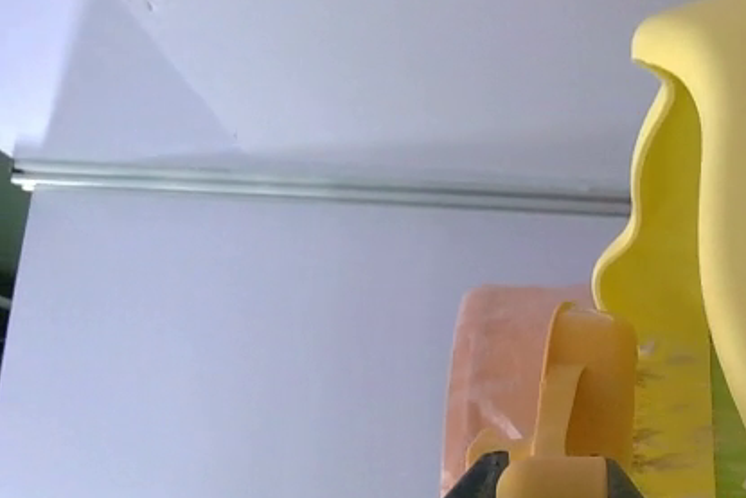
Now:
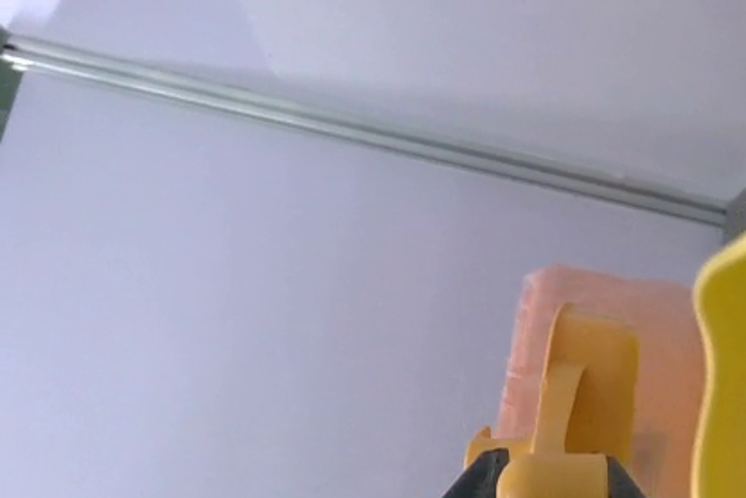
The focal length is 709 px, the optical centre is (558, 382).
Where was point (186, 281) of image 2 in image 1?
[197, 355]
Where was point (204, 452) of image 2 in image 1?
out of view
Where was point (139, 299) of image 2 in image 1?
[157, 378]
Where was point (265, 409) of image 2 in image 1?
[283, 462]
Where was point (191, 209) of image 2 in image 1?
[193, 288]
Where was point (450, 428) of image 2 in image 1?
hidden
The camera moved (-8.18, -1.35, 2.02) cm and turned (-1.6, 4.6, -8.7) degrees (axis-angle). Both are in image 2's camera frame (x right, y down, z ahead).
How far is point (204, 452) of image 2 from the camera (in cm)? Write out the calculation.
Match in image 1: out of view, so can't triangulate
Depth by eye ~ 88.3 cm
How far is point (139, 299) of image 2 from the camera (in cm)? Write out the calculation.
Match in image 1: (157, 378)
Lens distortion: small
With the camera's turn undone = (157, 378) rotated by (1.6, -4.6, 8.7) degrees = (85, 289)
Shift in x = 85 - 139 = -54 px
Pixels from centre = 85 - 558 = -473 px
Depth = (focal length * move right - pixels from centre * move ahead) / shift = (709 * (-8.18) - (-473) * 2.02) / (-54) = (-5799.62 - (-955.46)) / (-54) = -4844.16 / (-54) = 89.7 cm
